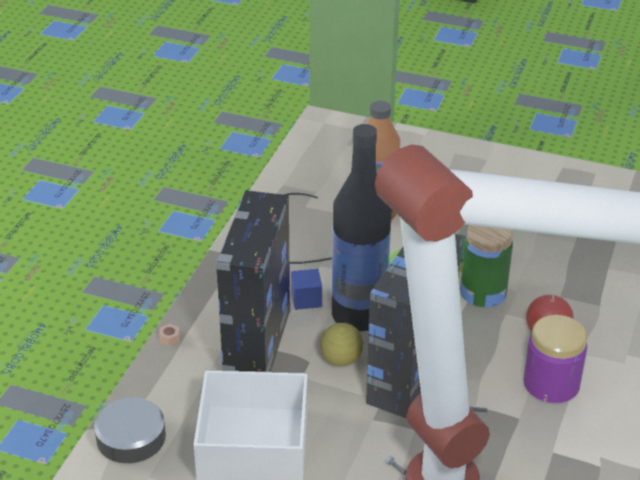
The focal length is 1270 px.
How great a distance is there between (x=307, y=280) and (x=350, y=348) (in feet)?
0.492

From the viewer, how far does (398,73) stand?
153.26 inches

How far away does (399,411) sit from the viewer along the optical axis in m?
1.598

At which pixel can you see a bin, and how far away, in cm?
(251,422), 159.0 cm

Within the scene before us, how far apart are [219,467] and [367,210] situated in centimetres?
36.9

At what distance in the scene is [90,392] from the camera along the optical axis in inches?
111.20

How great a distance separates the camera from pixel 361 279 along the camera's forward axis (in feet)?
5.472

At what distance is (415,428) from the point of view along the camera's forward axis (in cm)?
143.8

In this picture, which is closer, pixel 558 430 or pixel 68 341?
pixel 558 430

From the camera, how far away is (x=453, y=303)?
1.277m

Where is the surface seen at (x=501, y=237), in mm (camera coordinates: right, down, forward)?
(243, -3, 1703)

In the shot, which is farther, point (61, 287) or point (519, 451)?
point (61, 287)

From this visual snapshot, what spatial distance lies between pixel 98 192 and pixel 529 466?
208.9cm

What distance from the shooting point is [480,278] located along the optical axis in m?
1.727

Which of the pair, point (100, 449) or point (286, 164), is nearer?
point (100, 449)

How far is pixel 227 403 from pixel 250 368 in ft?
0.180

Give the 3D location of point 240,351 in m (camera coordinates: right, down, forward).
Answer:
(-0.101, 0.141, 1.612)

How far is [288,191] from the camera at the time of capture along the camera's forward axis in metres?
1.975
